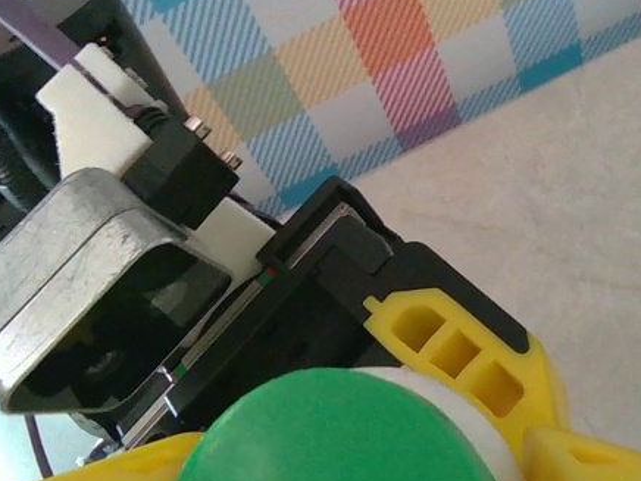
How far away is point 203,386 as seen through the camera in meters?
0.15

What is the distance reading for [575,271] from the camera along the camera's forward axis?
1.543 ft

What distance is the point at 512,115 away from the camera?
0.65 m

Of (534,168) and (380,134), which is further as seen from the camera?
(380,134)

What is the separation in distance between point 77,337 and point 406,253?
7.7cm

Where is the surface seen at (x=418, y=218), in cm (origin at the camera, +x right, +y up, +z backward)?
(10.3, 2.3, -60.1)

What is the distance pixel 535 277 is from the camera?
0.48 metres

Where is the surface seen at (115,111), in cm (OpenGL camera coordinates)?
(-4.1, 2.6, -11.9)

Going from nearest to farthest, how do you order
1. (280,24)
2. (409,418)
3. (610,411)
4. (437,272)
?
(409,418), (437,272), (610,411), (280,24)

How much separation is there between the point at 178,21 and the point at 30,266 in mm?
577

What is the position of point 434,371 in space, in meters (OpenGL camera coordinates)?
(0.027, -0.030, -0.133)

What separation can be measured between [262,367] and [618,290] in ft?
1.24

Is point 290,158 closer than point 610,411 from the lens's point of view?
No

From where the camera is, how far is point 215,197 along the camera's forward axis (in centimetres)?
12.4

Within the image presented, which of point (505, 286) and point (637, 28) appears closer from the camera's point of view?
point (505, 286)

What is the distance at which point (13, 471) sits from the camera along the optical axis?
1.992 feet

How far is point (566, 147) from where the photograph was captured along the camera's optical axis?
0.57m

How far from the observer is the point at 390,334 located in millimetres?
138

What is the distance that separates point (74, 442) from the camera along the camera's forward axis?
1.996 ft

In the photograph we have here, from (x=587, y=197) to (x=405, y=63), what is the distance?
0.29m

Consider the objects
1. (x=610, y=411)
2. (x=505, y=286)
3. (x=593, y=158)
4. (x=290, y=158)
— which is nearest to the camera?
(x=610, y=411)

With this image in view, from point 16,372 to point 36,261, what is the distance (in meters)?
0.02
